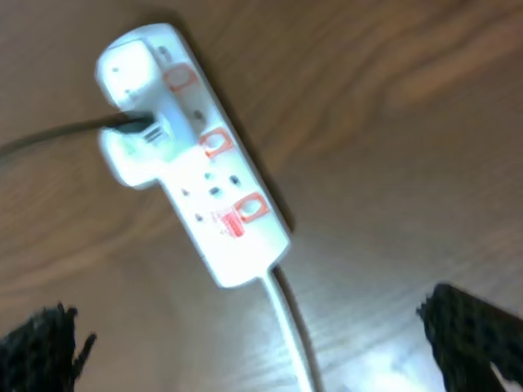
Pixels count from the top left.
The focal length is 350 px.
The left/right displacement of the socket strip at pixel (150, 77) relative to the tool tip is 6 cm left.
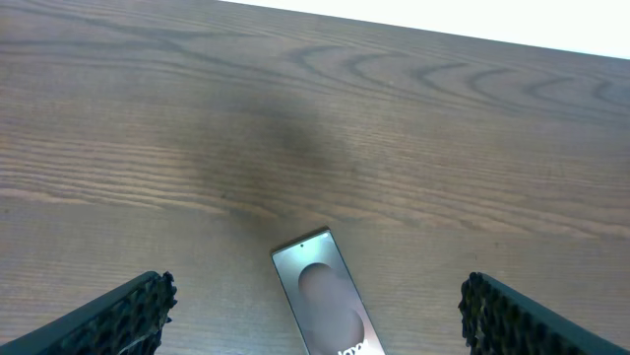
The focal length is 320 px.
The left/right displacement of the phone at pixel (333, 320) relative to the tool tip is 2 cm right.
